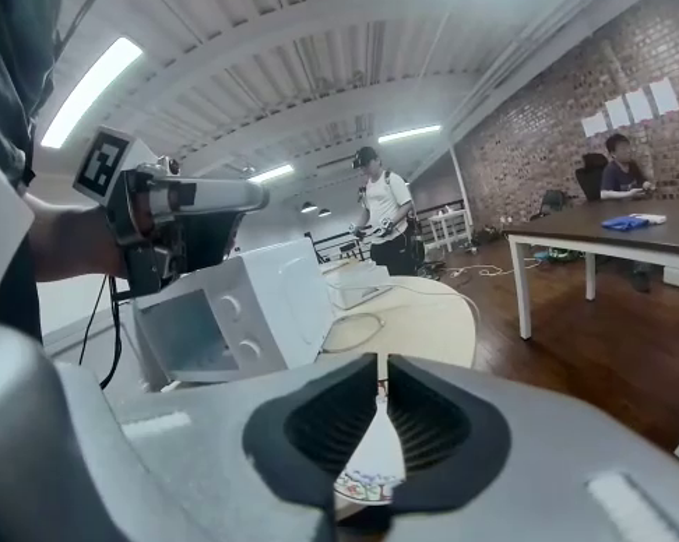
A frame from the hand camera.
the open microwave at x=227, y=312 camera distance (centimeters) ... 31.9
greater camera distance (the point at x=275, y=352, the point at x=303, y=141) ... point at x=303, y=141
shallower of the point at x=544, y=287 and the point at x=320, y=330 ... point at x=320, y=330
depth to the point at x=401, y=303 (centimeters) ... 56.9
